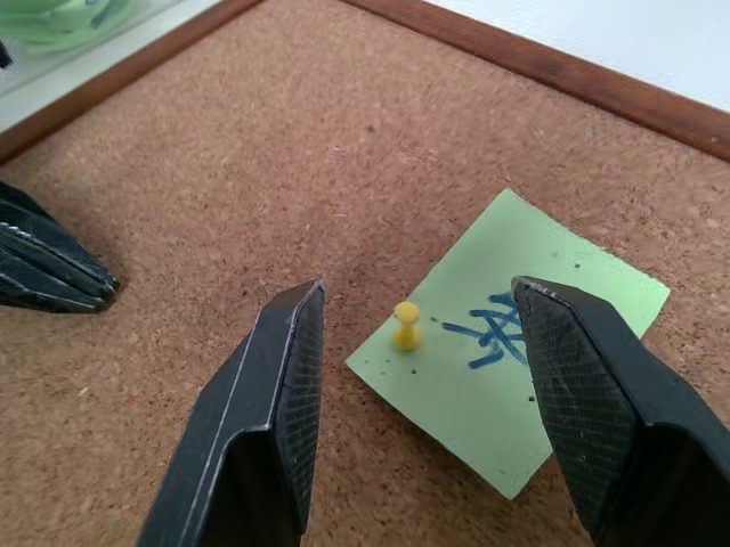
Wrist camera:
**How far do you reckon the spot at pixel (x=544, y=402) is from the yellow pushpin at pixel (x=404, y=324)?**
3.8 cm.

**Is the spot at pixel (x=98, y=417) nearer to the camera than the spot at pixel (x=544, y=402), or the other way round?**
The spot at pixel (x=544, y=402).

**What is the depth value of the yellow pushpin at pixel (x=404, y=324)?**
11.5 cm.

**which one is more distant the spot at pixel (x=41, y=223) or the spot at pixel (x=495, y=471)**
The spot at pixel (x=41, y=223).

